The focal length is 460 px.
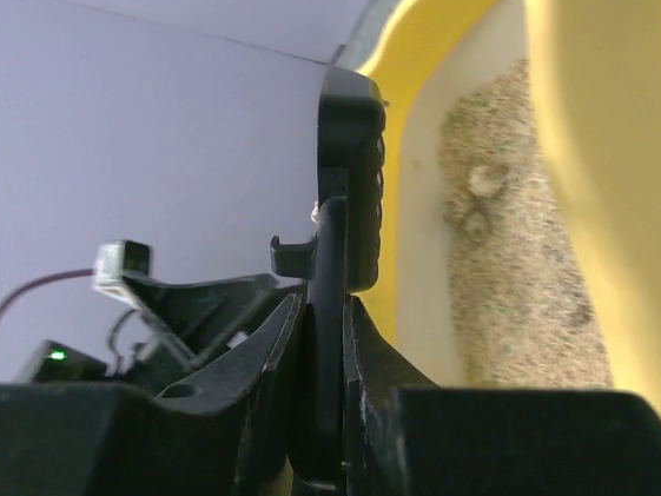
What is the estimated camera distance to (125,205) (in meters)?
0.812

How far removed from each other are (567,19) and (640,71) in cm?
3.5

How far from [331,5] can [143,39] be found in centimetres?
36.4

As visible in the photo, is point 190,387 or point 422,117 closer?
point 190,387

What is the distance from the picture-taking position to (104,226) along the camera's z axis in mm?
793

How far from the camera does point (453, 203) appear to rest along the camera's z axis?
0.425 metres

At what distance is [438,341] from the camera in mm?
413

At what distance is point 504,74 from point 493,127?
43 millimetres

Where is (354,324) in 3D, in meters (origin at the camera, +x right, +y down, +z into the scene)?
(0.006, 0.019, 0.114)

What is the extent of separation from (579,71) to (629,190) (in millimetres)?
50

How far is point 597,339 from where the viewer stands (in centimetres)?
29.4

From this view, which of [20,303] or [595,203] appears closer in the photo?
[595,203]

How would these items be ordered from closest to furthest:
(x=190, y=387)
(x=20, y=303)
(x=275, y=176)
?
(x=190, y=387) → (x=20, y=303) → (x=275, y=176)

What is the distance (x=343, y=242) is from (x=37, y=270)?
751 millimetres

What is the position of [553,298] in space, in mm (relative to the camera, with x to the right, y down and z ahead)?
(159, 36, 325)

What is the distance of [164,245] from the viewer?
822 mm

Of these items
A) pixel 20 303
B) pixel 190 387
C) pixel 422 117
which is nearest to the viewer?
pixel 190 387

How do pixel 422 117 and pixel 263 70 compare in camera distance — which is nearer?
pixel 422 117

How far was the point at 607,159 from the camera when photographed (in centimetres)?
16.7

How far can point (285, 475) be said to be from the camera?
9.9 centimetres

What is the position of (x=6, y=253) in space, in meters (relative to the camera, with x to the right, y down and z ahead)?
(-0.511, 0.009, 0.734)

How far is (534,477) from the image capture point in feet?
0.099

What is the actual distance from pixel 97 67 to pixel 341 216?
849 mm
